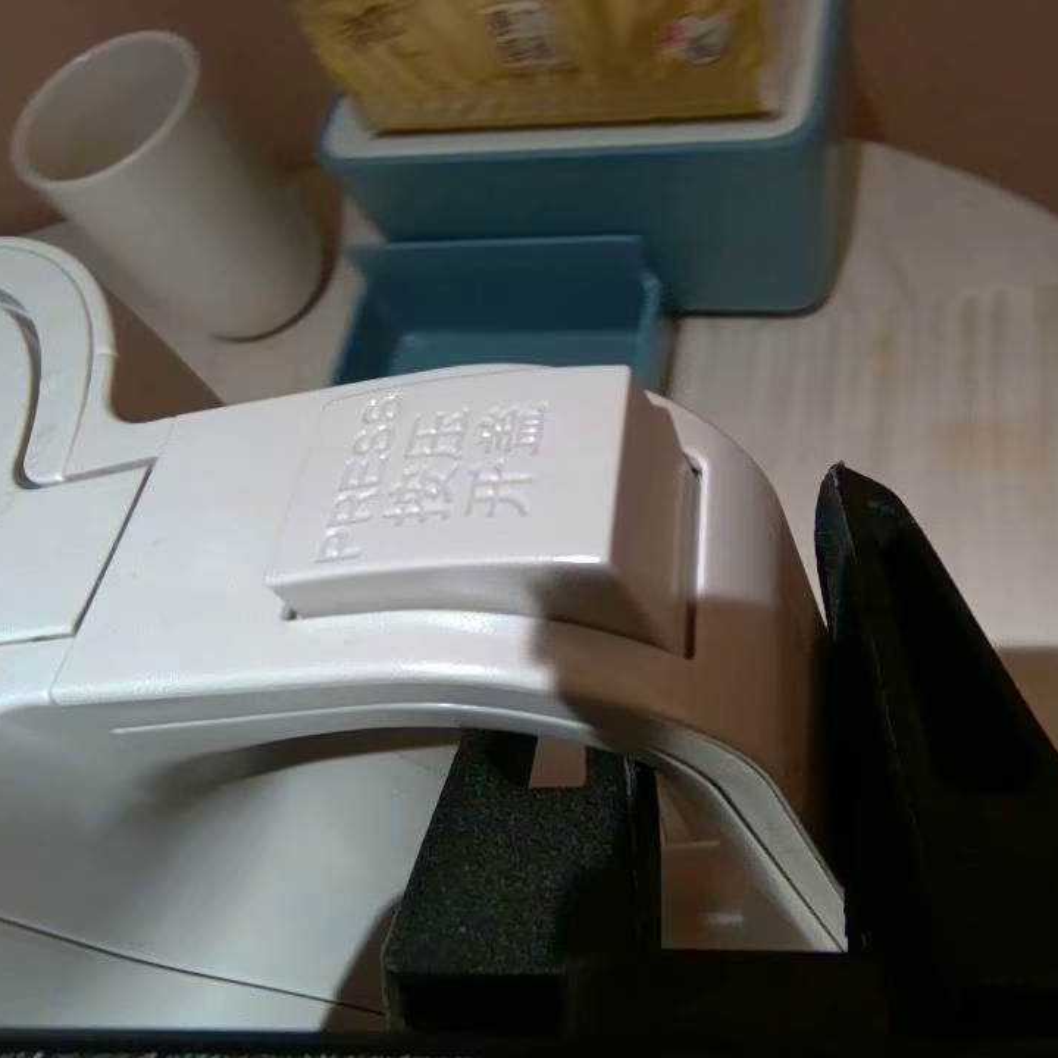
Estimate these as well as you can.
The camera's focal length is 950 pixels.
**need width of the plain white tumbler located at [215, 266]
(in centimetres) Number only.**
6.9

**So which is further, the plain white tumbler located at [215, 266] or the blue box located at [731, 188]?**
plain white tumbler

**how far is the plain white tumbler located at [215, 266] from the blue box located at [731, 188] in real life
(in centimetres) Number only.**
20.9

